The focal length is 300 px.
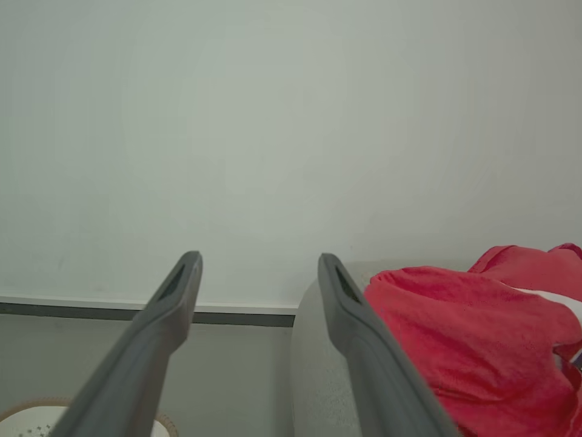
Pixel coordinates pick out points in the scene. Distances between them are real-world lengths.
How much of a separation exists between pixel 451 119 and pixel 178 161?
574 mm

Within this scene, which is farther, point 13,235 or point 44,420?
point 13,235

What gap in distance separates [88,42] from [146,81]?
0.13 metres

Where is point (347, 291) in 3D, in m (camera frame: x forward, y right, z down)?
(0.091, 0.017, 0.022)

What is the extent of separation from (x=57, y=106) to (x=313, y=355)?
2.318ft

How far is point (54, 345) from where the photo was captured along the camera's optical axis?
67.8 centimetres

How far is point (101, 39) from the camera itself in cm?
56.0

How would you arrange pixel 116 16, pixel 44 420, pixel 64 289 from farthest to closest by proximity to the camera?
pixel 64 289
pixel 116 16
pixel 44 420

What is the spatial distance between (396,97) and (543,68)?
28.4 cm

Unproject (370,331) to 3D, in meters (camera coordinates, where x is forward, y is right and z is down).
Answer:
(0.075, 0.020, 0.029)

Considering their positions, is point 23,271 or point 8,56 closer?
point 8,56

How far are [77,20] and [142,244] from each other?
0.48 meters

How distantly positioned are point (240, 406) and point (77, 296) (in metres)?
0.54

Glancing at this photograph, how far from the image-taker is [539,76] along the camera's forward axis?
61.3cm

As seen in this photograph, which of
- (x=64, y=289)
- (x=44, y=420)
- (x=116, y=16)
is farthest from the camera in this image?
(x=64, y=289)

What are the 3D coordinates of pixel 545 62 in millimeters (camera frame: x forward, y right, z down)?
(605, 486, -298)

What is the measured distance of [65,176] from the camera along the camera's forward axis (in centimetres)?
63.9

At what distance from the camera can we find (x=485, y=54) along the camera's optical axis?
0.60 m

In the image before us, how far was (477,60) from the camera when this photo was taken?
1.975 feet

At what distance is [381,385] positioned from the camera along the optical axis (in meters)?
0.06

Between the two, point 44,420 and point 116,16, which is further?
point 116,16

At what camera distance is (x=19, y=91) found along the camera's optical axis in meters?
0.58

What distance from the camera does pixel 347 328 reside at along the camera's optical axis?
8.1 centimetres
